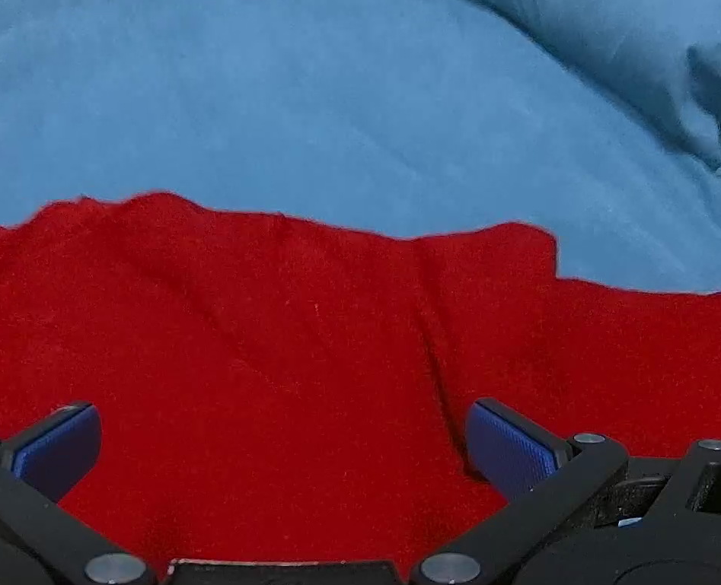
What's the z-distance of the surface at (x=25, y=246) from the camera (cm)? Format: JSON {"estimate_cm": 28.2}
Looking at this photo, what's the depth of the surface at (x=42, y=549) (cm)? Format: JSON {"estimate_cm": 5.8}
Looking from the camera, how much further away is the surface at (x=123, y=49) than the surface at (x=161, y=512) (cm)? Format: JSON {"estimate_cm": 27.7}
